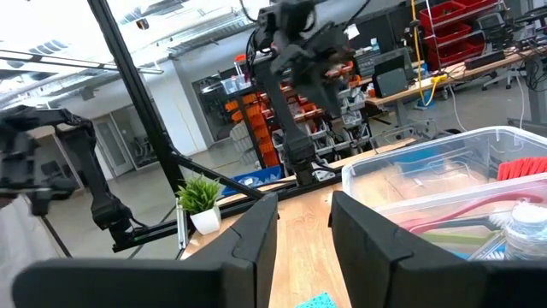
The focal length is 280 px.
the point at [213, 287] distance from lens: 1.4 in
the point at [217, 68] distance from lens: 208.9 in
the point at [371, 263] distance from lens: 2.7 in
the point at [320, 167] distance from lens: 32.8 in
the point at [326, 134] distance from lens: 95.9 in
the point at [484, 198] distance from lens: 11.2 in
